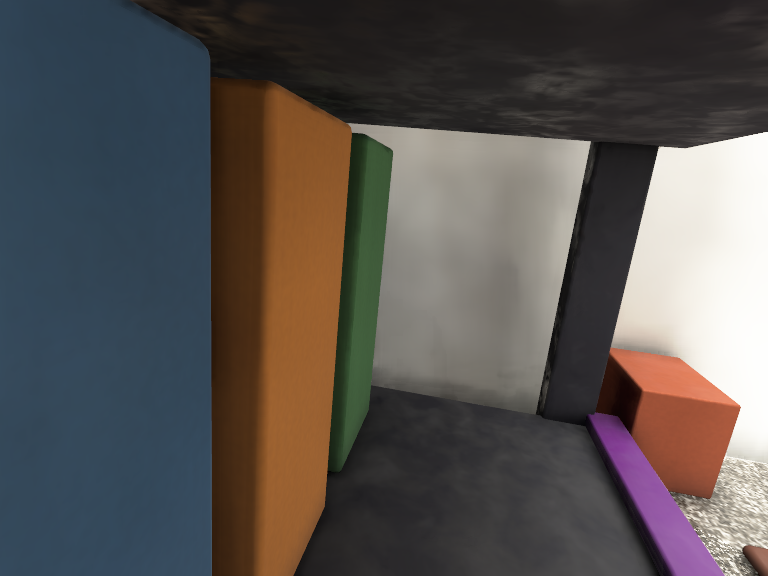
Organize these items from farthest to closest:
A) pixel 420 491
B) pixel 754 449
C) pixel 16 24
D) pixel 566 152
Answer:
pixel 754 449, pixel 566 152, pixel 420 491, pixel 16 24

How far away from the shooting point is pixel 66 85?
0.270 feet

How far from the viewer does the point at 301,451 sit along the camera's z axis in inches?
10.37

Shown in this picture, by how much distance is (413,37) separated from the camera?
192 millimetres

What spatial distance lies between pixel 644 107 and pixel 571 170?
301 mm

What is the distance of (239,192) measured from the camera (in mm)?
178

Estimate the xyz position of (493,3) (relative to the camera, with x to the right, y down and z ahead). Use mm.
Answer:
(39, -102, 150)

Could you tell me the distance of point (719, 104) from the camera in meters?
0.255

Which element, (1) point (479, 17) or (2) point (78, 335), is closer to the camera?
(2) point (78, 335)

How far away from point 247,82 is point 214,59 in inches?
5.02

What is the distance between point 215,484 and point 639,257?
58.4 centimetres

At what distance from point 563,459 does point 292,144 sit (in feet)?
1.403

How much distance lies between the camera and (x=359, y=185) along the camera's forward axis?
328mm

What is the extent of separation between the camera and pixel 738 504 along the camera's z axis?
0.477 metres

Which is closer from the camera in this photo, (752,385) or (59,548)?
(59,548)

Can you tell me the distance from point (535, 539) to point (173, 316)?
0.344 m

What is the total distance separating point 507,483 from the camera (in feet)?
1.319

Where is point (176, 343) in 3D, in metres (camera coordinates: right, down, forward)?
(-0.063, 0.017, 0.127)

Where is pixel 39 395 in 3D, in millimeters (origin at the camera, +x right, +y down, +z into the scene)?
(-70, 22, 86)

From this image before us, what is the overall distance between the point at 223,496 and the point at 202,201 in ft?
0.528

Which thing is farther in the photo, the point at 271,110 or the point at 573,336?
the point at 573,336

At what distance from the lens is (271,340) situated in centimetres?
19.5

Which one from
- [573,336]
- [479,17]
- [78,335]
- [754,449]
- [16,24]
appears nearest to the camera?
[16,24]
